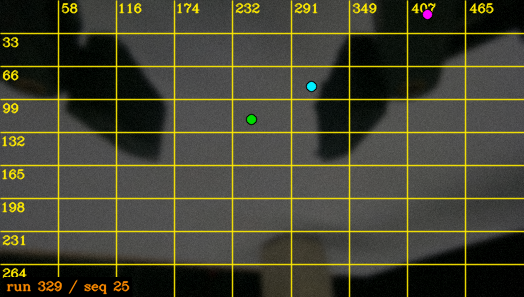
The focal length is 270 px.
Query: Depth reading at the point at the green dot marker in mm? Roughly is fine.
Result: Approximately 192 mm
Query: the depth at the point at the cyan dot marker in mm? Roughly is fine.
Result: Approximately 171 mm
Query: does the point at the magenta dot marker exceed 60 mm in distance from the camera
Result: No
